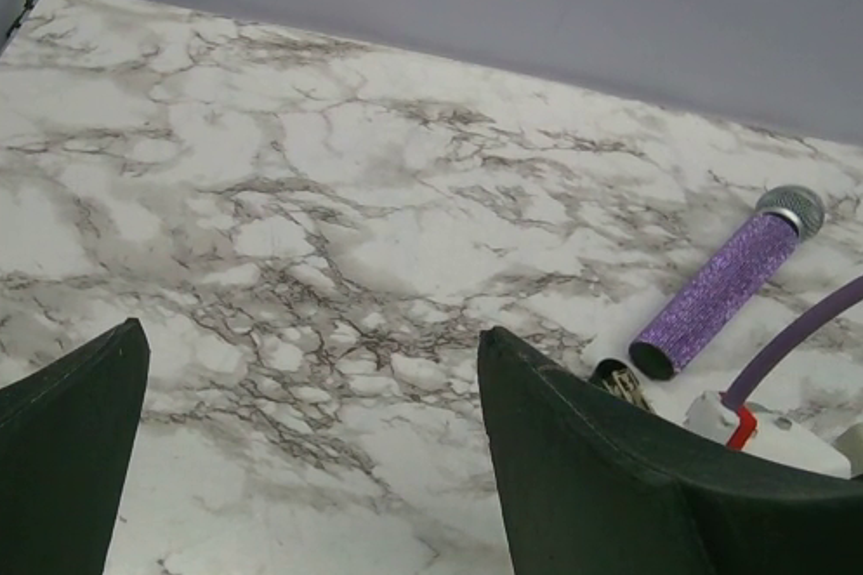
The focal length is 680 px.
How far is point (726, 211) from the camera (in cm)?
59.6
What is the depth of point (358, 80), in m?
0.63
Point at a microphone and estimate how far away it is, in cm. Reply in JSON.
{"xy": [789, 218], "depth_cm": 54.3}
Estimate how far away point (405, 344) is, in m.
0.47
